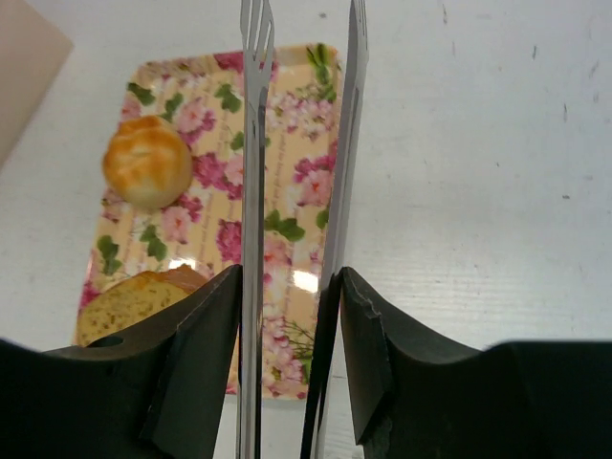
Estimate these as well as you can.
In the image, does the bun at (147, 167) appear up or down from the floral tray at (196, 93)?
down

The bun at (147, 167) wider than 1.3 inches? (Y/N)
Y

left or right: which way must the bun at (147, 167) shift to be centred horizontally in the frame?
right

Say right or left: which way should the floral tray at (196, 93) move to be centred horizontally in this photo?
right

